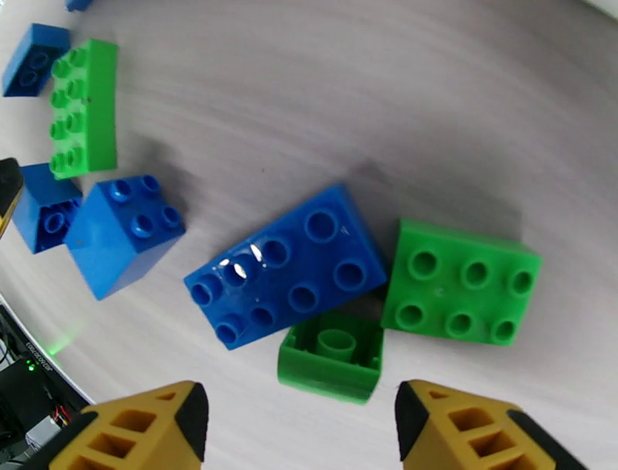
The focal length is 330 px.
If x-coordinates increased from the right edge toward the left edge, would the green lego brick at (462, 286) have a lower x-coordinate than the small green brick at (331, 353)?
yes
If I exchange the positions of the green lego brick at (462, 286) and the big blue brick at (314, 260), which way does the green lego brick at (462, 286) travel in this photo, left or right?
left
